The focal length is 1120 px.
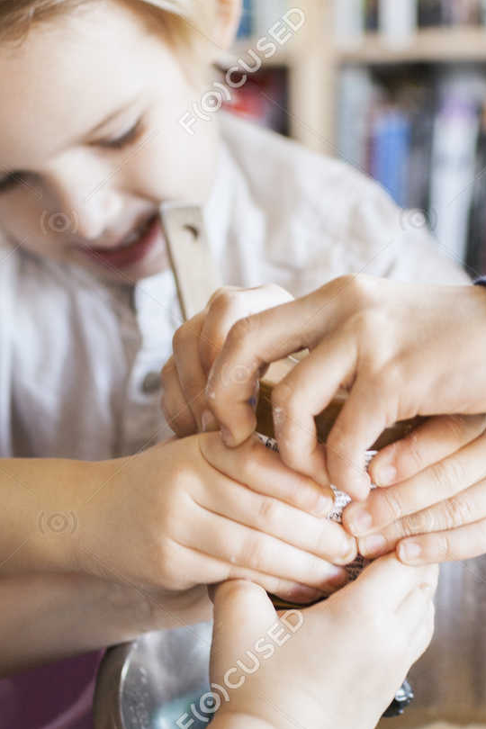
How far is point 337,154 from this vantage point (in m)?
2.21

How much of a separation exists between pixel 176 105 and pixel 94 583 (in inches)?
13.0

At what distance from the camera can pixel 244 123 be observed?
1072 mm

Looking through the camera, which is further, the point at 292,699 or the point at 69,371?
the point at 69,371

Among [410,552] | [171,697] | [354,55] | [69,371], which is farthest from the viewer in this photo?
[354,55]

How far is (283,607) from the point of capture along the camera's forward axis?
1.81 feet

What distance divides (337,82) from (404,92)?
0.16 m

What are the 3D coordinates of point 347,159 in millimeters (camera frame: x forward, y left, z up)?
(2215, -204, 386)

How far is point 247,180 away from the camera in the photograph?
1009 mm

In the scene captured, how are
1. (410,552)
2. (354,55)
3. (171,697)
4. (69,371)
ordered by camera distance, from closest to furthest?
1. (410,552)
2. (171,697)
3. (69,371)
4. (354,55)

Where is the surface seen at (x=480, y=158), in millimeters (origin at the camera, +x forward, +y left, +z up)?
(2232, -464, 396)

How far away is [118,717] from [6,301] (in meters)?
0.47

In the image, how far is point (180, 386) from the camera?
635 mm

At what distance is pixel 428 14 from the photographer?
7.13 feet

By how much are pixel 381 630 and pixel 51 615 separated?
0.25 m

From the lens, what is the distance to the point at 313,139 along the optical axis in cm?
217

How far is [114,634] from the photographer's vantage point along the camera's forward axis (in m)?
0.65

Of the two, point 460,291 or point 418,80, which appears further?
point 418,80

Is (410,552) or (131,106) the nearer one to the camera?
(410,552)

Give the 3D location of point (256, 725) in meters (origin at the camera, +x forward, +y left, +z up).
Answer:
(0.44, -0.01, -0.15)

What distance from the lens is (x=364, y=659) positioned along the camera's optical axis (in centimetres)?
48

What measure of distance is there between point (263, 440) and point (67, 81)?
290 mm

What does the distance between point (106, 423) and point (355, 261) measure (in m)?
0.25
